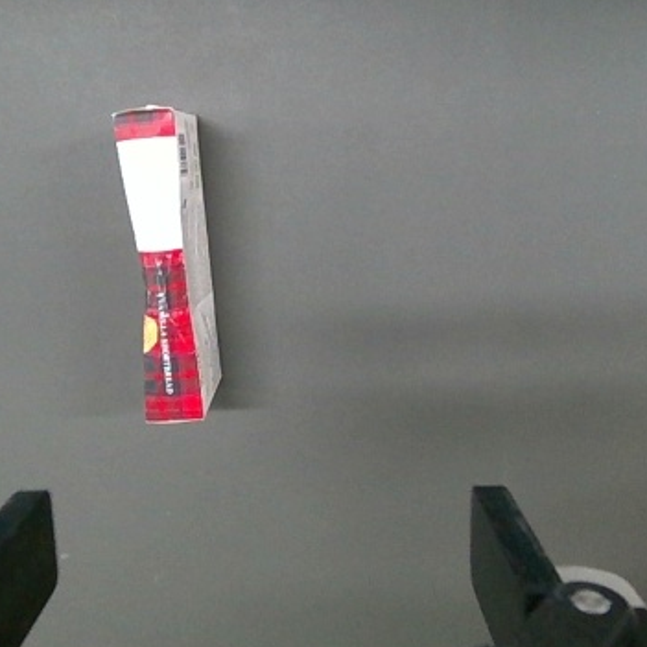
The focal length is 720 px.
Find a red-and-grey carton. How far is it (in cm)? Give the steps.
Location: (166, 268)
Edge pixels: (152, 105), (187, 420)
Apparent size = sqrt((187 - 152)**2 + (420 - 105)**2) = 317 px
Actual size ~ 21.7 cm
Distance = focal length * actual size / apparent size = 720 * 21.7 / 317 = 49.3 cm
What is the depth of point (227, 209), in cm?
52.9
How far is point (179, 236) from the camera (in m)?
0.453
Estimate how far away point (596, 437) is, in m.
0.563
